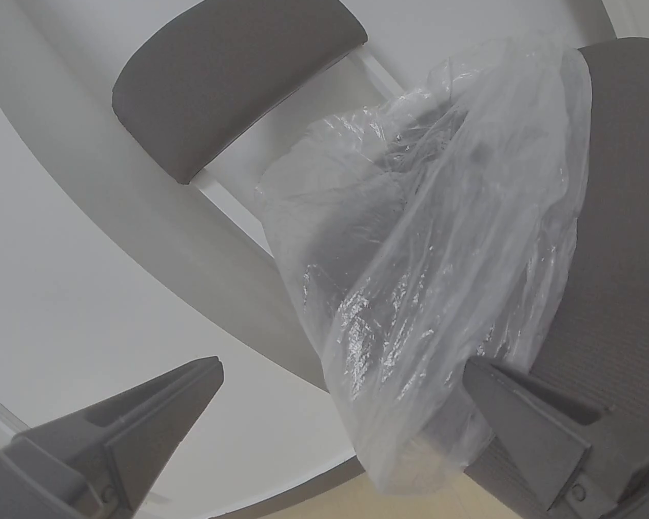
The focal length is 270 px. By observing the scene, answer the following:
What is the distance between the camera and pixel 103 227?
23.8 centimetres

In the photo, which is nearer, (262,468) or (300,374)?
(300,374)

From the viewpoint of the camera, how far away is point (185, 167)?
298mm

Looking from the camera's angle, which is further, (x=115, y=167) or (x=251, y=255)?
(x=251, y=255)

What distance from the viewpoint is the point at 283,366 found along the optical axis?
1.127 feet

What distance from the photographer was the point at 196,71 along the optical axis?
0.897 feet

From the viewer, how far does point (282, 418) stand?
387mm

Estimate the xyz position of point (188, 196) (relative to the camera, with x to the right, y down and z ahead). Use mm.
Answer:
(-271, -119, 485)

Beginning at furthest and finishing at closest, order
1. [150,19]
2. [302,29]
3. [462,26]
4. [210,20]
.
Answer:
[462,26], [150,19], [302,29], [210,20]

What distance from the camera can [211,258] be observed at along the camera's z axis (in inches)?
15.71

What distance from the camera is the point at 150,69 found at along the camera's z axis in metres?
0.255

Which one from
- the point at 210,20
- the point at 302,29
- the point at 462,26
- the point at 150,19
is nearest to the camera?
the point at 210,20

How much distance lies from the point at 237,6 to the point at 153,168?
31.8 centimetres

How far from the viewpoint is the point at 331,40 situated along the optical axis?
32.1 cm

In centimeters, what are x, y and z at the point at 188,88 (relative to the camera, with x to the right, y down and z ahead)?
(-17.6, -21.1, 27.5)

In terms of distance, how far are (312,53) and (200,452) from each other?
0.677 metres

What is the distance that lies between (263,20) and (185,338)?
1.451 ft

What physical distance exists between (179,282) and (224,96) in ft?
0.784

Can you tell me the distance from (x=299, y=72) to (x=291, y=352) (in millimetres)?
403

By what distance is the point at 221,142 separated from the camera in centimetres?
31.3

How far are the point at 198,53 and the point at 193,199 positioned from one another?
0.288 metres

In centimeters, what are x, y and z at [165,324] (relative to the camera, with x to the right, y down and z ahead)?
(-18.8, 7.9, 28.8)

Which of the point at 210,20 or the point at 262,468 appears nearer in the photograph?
the point at 210,20
